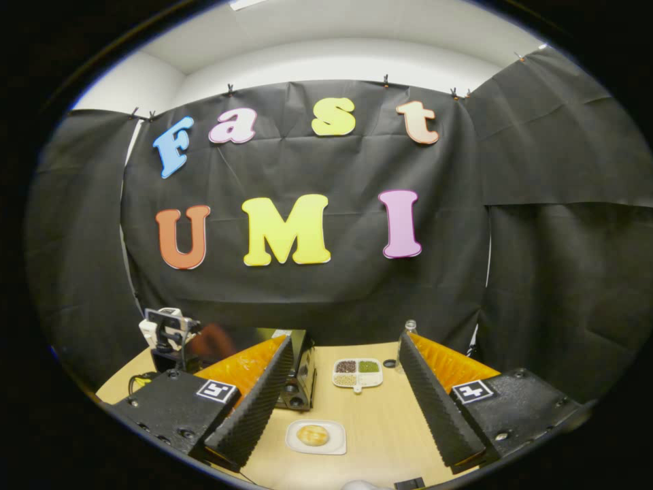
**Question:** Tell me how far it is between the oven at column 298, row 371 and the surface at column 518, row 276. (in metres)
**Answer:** That's roughly 0.870m.

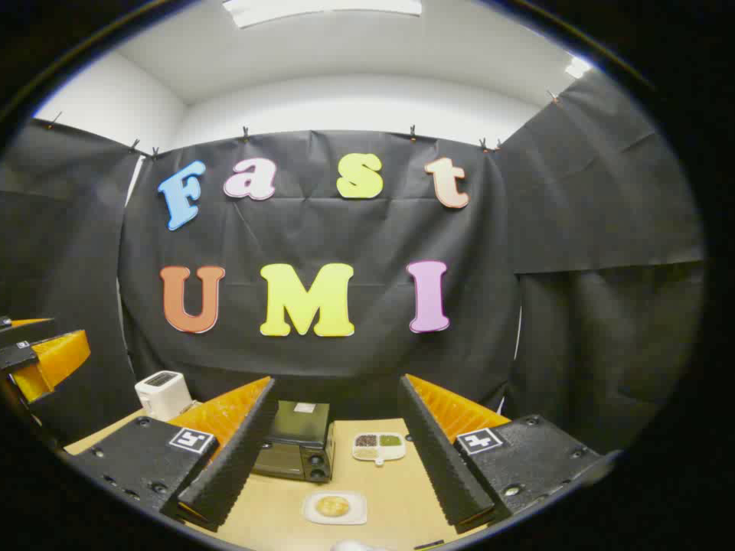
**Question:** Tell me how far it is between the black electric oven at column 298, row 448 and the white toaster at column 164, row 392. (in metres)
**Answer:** That's roughly 0.531m.

